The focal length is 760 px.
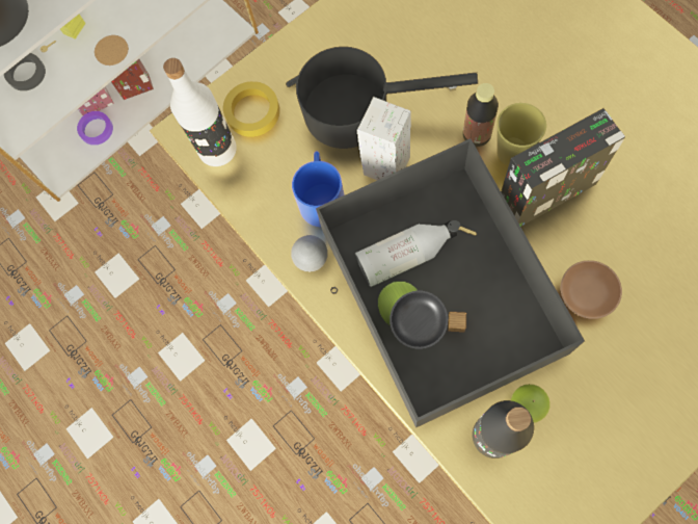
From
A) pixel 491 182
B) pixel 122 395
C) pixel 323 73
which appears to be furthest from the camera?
pixel 122 395

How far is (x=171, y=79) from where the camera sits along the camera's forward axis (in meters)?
1.220

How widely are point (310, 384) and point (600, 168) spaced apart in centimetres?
111.3

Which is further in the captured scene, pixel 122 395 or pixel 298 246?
pixel 122 395

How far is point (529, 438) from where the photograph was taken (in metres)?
1.101

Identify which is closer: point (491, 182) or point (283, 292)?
point (491, 182)

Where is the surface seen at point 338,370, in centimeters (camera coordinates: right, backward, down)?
(-3.1, -215.4, 30.8)

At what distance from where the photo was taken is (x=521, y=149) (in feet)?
4.392

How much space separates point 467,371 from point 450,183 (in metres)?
0.358

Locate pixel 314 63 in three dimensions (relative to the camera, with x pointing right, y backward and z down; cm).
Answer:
(-6.6, -144.9, -37.8)

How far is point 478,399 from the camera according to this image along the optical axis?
131.6cm

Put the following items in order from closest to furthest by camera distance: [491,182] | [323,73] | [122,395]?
[491,182]
[323,73]
[122,395]

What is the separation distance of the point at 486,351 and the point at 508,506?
0.261m

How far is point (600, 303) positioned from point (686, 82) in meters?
0.485

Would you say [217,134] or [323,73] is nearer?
[217,134]

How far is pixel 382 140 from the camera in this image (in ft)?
4.174

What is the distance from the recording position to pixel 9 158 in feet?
6.806

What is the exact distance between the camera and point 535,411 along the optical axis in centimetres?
124.8

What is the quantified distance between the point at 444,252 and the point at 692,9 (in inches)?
62.42

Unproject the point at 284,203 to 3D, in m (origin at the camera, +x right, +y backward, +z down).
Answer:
(-0.124, -1.450, -0.112)

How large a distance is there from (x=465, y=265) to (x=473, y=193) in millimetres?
142

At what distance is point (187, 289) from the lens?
7.406 ft

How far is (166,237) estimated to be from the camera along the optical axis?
7.582ft
